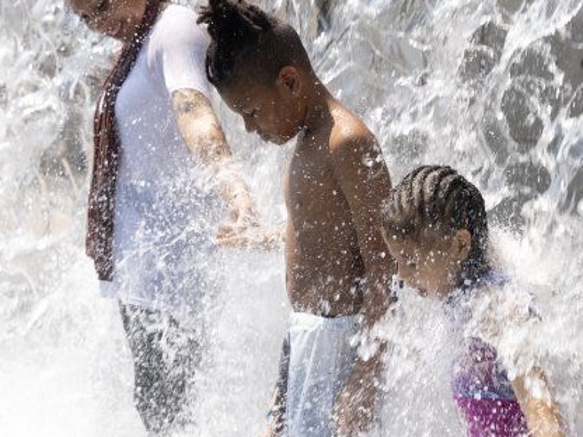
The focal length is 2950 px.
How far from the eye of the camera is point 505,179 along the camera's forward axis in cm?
942

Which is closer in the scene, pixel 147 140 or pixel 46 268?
pixel 147 140

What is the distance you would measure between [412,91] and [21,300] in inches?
137

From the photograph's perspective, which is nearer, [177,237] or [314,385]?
[314,385]

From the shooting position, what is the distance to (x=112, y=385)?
9884 mm

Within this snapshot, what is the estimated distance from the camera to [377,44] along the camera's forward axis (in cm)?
937

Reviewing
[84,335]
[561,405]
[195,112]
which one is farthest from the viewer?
[84,335]

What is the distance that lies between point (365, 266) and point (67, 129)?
7.11 metres

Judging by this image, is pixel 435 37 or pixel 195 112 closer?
pixel 195 112

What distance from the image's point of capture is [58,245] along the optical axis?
12.2 metres

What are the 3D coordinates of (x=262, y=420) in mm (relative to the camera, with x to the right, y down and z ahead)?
(-79, 557, 8100)

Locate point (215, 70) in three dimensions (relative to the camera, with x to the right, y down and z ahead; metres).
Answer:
(-0.15, -0.29, 5.78)

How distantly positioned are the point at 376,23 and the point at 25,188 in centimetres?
377

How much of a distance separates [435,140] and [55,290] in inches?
126

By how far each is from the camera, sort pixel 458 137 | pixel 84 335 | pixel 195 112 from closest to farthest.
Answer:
pixel 195 112 → pixel 458 137 → pixel 84 335

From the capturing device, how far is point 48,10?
521 inches

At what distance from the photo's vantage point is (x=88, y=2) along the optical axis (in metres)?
7.10

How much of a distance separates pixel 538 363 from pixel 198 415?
263 cm

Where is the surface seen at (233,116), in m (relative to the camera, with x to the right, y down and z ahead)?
(-0.19, -0.34, 9.85)

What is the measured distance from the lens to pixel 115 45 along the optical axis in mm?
11848

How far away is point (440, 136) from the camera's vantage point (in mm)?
8707

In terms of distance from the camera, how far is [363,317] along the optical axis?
5.75 m

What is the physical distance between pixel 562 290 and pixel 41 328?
214 inches
